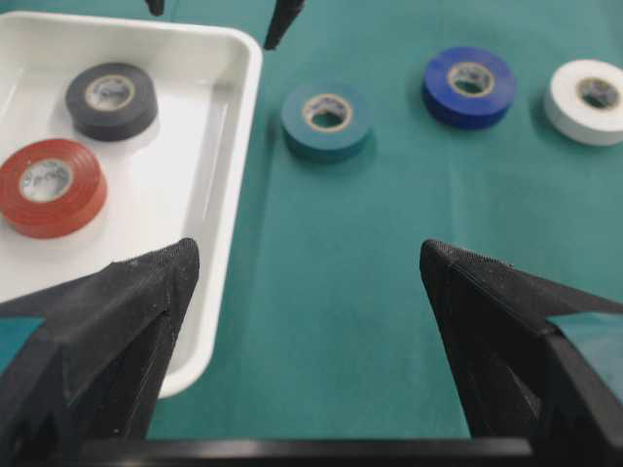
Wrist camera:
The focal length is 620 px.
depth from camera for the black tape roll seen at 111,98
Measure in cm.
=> approximately 50.0cm
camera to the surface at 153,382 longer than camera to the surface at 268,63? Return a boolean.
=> false
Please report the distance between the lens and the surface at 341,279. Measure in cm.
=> approximately 42.8cm
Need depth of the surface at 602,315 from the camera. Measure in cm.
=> approximately 10.3cm
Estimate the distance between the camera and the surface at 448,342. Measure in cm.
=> approximately 14.5cm
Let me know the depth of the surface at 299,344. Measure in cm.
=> approximately 40.4cm
